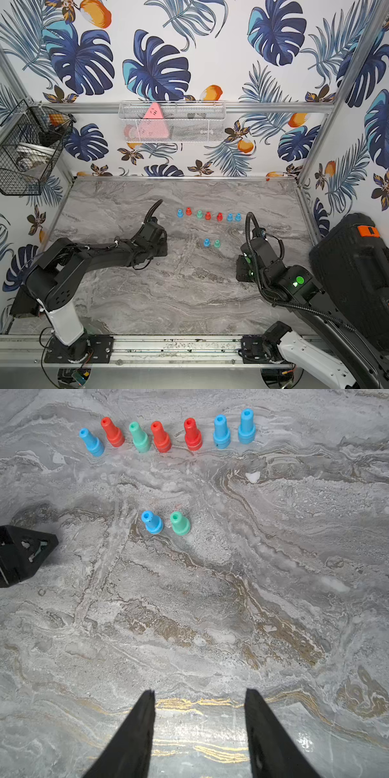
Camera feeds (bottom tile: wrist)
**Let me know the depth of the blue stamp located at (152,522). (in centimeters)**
Approximately 30.9 cm

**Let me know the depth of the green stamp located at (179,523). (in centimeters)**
Approximately 29.7 cm

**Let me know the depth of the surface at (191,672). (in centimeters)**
Approximately 28.7 cm

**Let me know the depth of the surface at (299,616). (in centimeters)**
Approximately 26.9 cm

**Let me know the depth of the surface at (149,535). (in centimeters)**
Approximately 33.7 cm

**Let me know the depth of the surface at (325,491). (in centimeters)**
Approximately 29.0 cm

